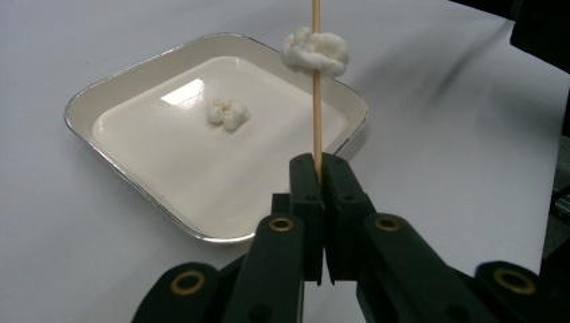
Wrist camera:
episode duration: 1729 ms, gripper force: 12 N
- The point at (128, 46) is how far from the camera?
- 25.1 centimeters.
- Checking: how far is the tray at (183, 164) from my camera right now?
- 17.4 centimeters.
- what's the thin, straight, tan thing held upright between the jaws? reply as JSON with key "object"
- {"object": "wooden stick"}
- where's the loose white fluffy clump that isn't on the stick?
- in the tray
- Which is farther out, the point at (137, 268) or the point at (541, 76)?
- The point at (541, 76).
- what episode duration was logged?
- The logged episode duration was 1729 ms.
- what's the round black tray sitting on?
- It's off-white and rectangular, not round and black; it's on a white surface.
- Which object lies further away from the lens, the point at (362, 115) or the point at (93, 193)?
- The point at (362, 115).
